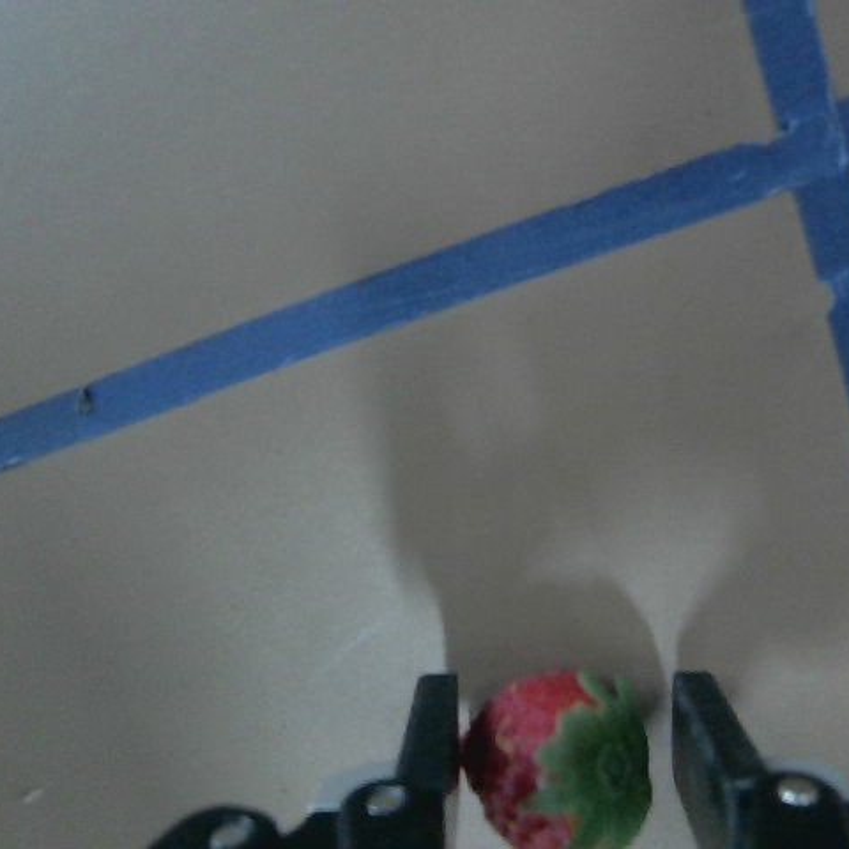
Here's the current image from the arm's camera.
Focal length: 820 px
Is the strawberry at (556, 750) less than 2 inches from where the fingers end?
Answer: Yes.
